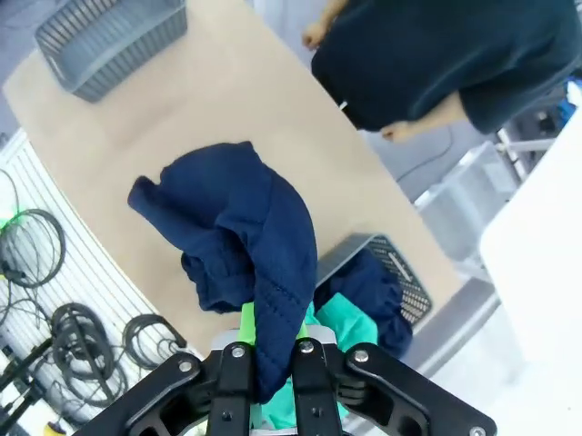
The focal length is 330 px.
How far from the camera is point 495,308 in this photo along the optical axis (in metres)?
1.81

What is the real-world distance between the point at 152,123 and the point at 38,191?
43.5 centimetres

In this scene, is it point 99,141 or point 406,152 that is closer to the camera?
point 99,141

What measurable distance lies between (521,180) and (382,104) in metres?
1.64

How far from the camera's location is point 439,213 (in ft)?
5.69

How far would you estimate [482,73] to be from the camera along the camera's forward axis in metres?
0.50

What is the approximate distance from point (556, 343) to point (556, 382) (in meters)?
0.26

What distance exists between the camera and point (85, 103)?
61.1cm

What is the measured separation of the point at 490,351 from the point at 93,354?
6.311 feet

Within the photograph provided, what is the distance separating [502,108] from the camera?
0.54m

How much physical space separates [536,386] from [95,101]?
202.1 centimetres

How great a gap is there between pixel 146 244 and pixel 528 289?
1092mm

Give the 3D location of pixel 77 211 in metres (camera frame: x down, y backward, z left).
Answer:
(-0.034, -0.631, 0.474)

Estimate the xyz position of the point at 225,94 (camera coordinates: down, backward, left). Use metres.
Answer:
(-0.281, -0.662, 0.140)

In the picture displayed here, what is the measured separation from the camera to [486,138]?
69.59 inches

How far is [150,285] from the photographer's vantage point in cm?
67.1

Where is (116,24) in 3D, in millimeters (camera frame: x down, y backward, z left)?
(-475, -597, 408)

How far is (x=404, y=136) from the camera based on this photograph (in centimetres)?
85.4

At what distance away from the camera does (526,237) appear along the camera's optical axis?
83.0 cm

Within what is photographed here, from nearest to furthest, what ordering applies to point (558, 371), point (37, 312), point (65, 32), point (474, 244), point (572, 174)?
point (65, 32) → point (37, 312) → point (572, 174) → point (558, 371) → point (474, 244)

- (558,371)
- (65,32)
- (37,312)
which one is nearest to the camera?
(65,32)

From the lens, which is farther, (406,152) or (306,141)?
(406,152)

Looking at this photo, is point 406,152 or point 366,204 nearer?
point 366,204
